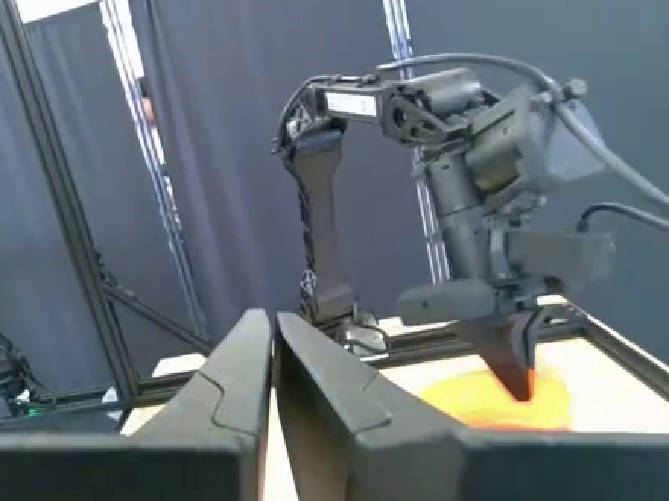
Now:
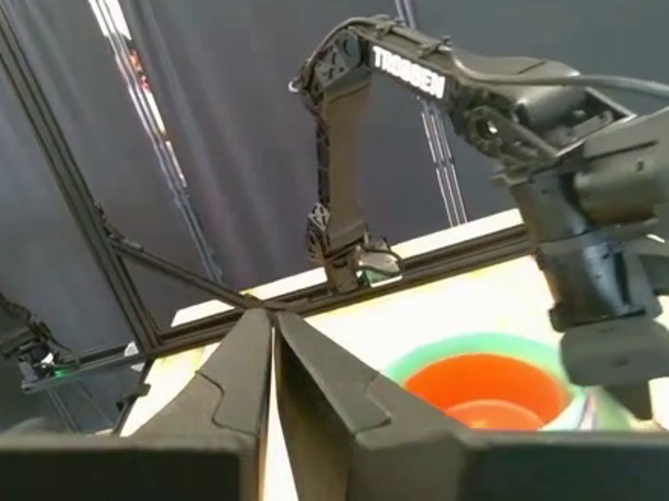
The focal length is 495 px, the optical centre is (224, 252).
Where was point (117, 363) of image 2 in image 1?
[95, 408]
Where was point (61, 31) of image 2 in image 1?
[80, 70]
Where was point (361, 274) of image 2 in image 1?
[348, 347]
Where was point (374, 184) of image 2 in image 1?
[366, 252]
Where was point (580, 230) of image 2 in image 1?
moved
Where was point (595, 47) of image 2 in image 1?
hidden
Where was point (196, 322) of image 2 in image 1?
[177, 376]
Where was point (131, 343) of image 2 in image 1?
[111, 389]
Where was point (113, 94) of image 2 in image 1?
[122, 136]
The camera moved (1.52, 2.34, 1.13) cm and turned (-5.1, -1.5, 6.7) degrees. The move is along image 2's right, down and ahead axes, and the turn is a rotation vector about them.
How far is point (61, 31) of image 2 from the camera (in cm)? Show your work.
In image 1: (80, 70)
Lens distortion: small
Without the rotation = (80, 70) rotated by (5.1, 1.5, -6.7) degrees = (66, 38)
Disparity in y = 38 − 31 = 7 px, too small to triangulate
Estimated depth ≈ 171.8 cm
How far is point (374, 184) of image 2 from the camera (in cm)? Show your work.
In image 1: (366, 252)
Lens distortion: small
Without the rotation = (366, 252) rotated by (5.1, 1.5, -6.7) degrees = (377, 190)
Disparity in y = 190 − 184 = 6 px, too small to triangulate
Estimated depth ≈ 170.5 cm
